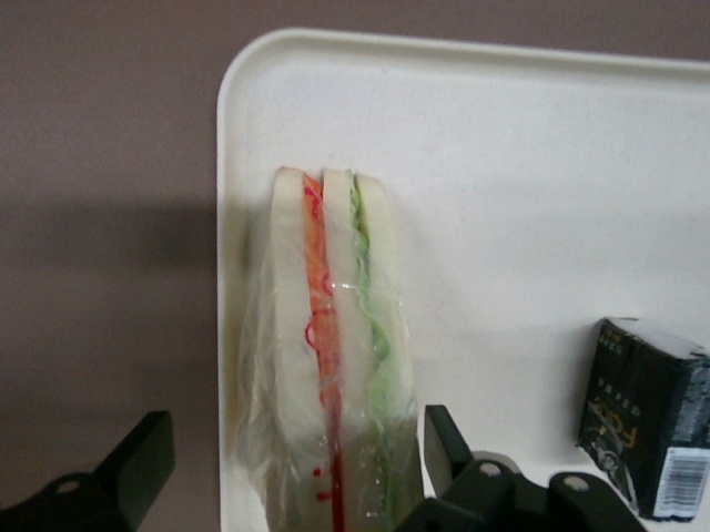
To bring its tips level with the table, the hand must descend 59 millimetres.
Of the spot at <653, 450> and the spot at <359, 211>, the spot at <359, 211> is lower.
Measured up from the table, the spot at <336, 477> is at 90 millimetres.
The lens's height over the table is 210 millimetres.
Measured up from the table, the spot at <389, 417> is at 81 millimetres.
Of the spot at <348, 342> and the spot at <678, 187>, the spot at <348, 342> is higher.
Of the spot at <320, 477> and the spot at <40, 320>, the spot at <40, 320> is lower.
